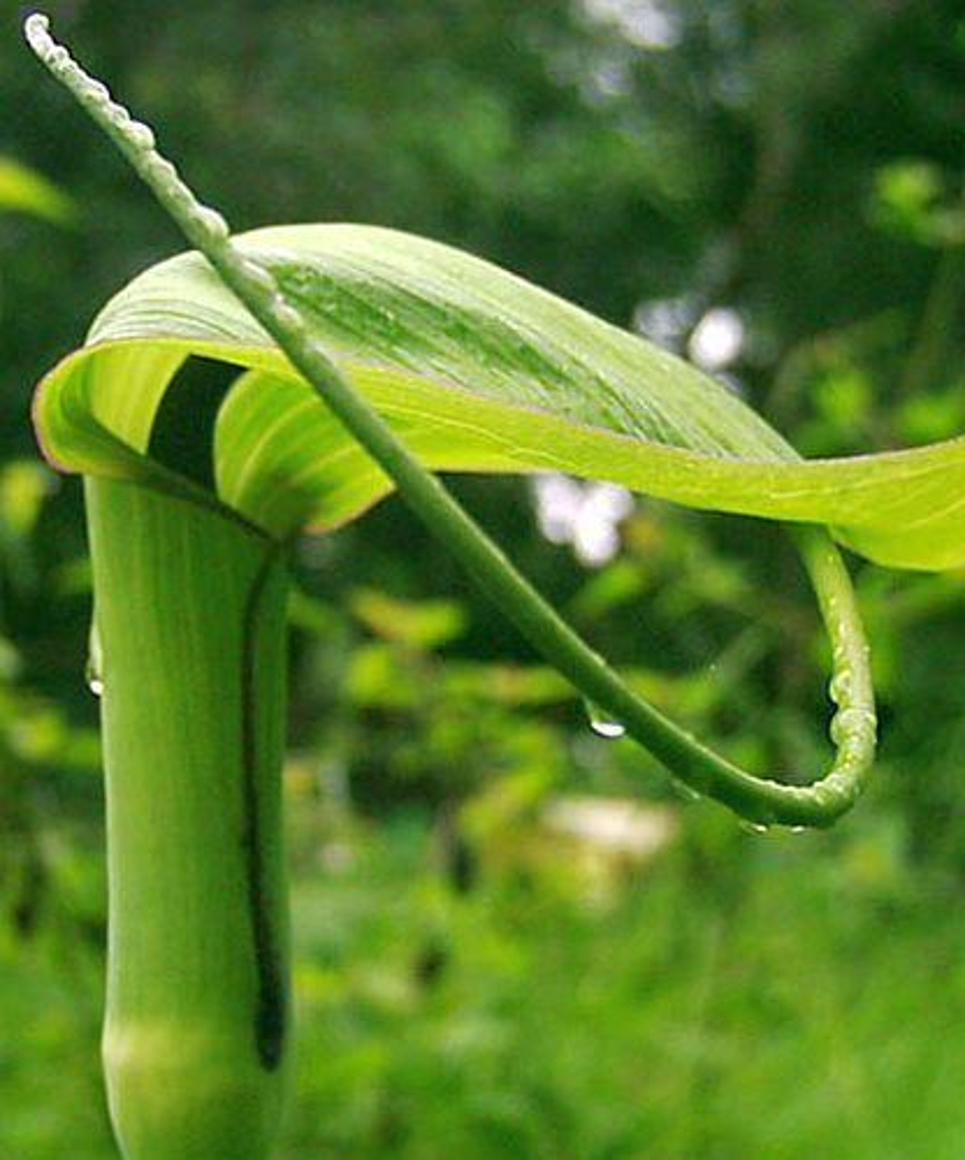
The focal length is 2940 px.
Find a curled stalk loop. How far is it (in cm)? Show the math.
Location: (485, 553)
Opposite edges: (26, 31), (840, 810)
Size in the image = √((840 - 26)² + (810 - 31)²) = 1127 px
Actual size ≈ 10.5 cm
Distance from the camera = focal length × actual size / size in the image = 2940 × 10.5 / 1127 = 27.4 cm
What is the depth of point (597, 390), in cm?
30.8
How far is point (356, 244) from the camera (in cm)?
31.8
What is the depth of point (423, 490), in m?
0.266
